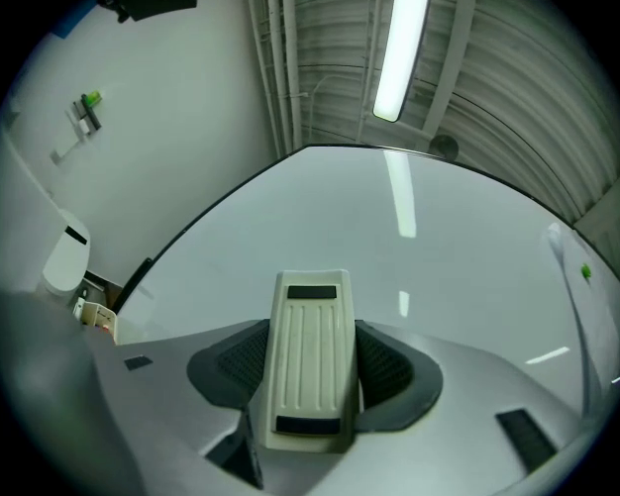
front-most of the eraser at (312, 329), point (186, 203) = eraser at (312, 329)
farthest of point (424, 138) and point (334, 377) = point (424, 138)
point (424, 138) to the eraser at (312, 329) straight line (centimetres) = 137.0
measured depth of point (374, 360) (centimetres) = 6.1
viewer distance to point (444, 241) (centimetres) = 13.1
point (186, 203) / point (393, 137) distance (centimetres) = 222.3
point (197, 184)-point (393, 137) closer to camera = point (393, 137)
